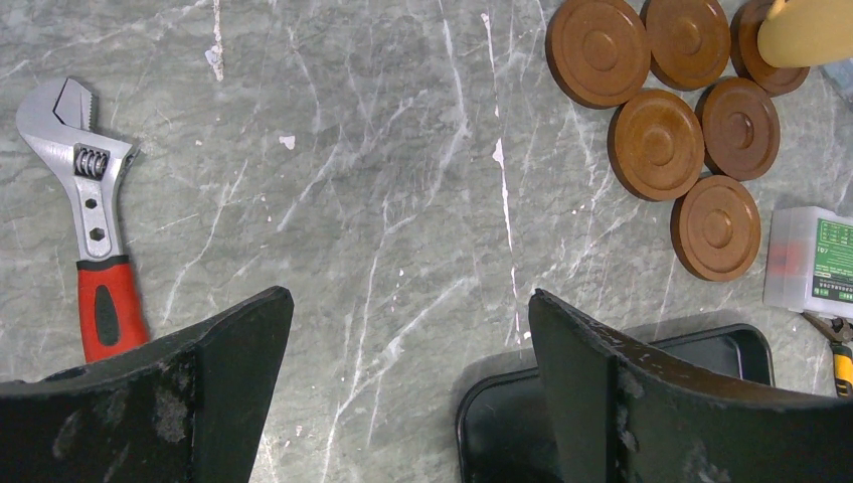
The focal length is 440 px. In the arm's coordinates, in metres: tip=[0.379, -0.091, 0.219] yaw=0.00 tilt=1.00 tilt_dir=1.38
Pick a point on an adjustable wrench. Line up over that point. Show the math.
Adjustable wrench: pixel (87, 158)
Where the gripper would land: (343, 287)
Offset right in the image ≈ -0.174 m
Offset up in the image ≈ 0.084 m
Image right, in the arm's axes = (cos(yaw), sin(yaw)) = (cos(0.00), sin(0.00)) = (1.000, 0.000)
Image up, in the arm's axes = (-sin(yaw), cos(yaw)) = (0.000, 1.000)
Move = offset right × image right + offset up × image up = -0.174 × (1.000, 0.000) + 0.084 × (0.000, 1.000) = (-0.174, 0.084) m
Goal = tip + move = (0.379, -0.091) + (-0.174, 0.084) = (0.205, -0.007) m
Length of the move = √((-0.174)² + 0.084²) = 0.193 m
Lined up already (within 0.02 m)? 0.193 ≥ 0.02, so no
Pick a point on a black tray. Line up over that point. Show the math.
Black tray: pixel (505, 437)
Where the gripper would land: (343, 287)
Offset right in the image ≈ 0.145 m
Offset up in the image ≈ -0.129 m
Image right, in the arm's axes = (cos(yaw), sin(yaw)) = (cos(0.00), sin(0.00)) = (1.000, 0.000)
Image up, in the arm's axes = (-sin(yaw), cos(yaw)) = (0.000, 1.000)
Move = offset right × image right + offset up × image up = 0.145 × (1.000, 0.000) + (-0.129) × (0.000, 1.000) = (0.145, -0.129) m
Goal = tip + move = (0.379, -0.091) + (0.145, -0.129) = (0.524, -0.220) m
Length of the move = √(0.145² + (-0.129)²) = 0.194 m
Lined up already (within 0.02 m)? 0.194 ≥ 0.02, so no
